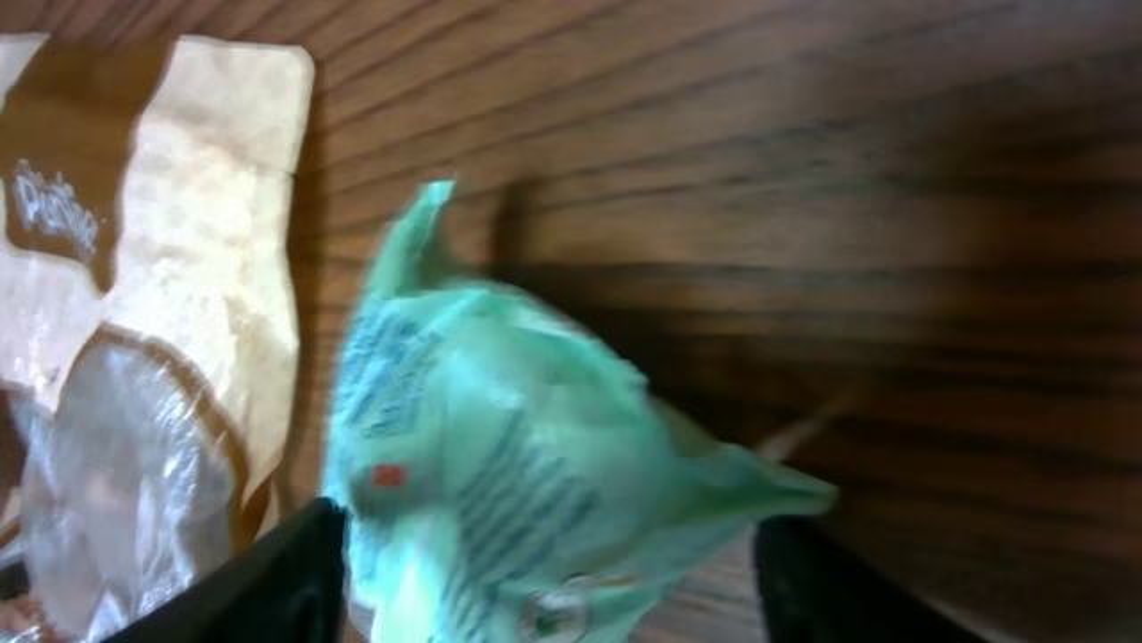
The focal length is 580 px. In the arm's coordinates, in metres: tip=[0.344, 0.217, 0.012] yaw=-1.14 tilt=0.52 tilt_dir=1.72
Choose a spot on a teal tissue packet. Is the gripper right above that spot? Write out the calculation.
Teal tissue packet: pixel (537, 490)
Spot straight below the gripper: (564, 531)
Error right in the picture ≈ 0.003 m
Error up in the picture ≈ 0.015 m
Picture right, in the arm's axes = (cos(yaw), sin(yaw)) = (cos(-1.14), sin(-1.14)) = (0.418, -0.909)
Picture up, in the arm's axes = (-sin(yaw), cos(yaw)) = (0.909, 0.418)
Move = error right × picture right + error up × picture up = 0.003 × (0.418, -0.909) + 0.015 × (0.909, 0.418) = (0.015, 0.004) m
New position = tip + move = (0.344, 0.217) + (0.015, 0.004) = (0.359, 0.221) m
Distance to move = √(0.015² + 0.004²) = 0.016 m
Lined up (within 0.02 m)? 0.016 < 0.02, so yes
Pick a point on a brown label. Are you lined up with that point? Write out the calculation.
Brown label: pixel (81, 91)
Spot straight below the gripper: (564, 531)
Error right in the picture ≈ -0.149 m
Error up in the picture ≈ 0.074 m
Picture right, in the arm's axes = (cos(yaw), sin(yaw)) = (cos(-1.14), sin(-1.14)) = (0.418, -0.909)
Picture up, in the arm's axes = (-sin(yaw), cos(yaw)) = (0.909, 0.418)
Move = error right × picture right + error up × picture up = -0.149 × (0.418, -0.909) + 0.074 × (0.909, 0.418) = (0.005, 0.166) m
New position = tip + move = (0.344, 0.217) + (0.005, 0.166) = (0.349, 0.383) m
Distance to move = √(0.005² + 0.166²) = 0.166 m
Lined up (within 0.02 m)? 0.166 ≥ 0.02, so no
